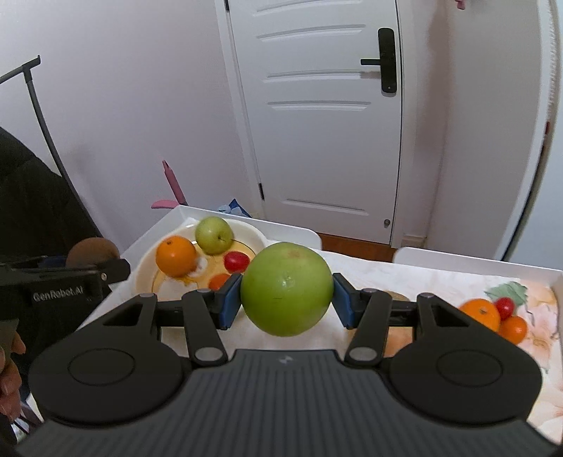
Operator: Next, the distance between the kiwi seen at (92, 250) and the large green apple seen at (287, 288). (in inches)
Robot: Straight line: 6.9 in.
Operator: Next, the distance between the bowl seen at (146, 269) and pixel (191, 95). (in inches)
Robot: Straight line: 36.3 in.
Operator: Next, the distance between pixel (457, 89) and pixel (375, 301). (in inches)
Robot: Straight line: 34.9 in.
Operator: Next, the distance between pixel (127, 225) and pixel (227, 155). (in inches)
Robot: Straight line: 26.0 in.
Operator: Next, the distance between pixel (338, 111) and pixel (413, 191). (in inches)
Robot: Straight line: 20.6 in.
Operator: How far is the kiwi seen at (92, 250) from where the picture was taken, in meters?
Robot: 0.176 m from the camera.
